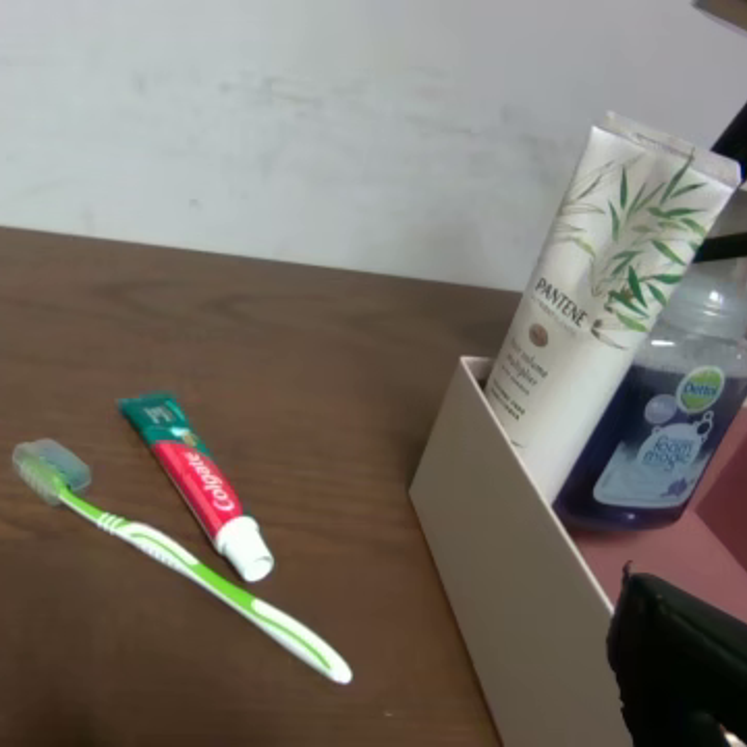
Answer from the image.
A tool is carried from the tube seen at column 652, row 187 straight over to the toothpaste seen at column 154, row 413. Does it head right or left in the picture? Answer: Left
If a robot that mixes up left and right were told to grab the one on the right in this view, which of the toothpaste or the bottle seen at column 694, row 372 would it grab? Answer: The toothpaste
Which way should the camera pan to bring the tube to the middle of the frame: right or left? Answer: Right
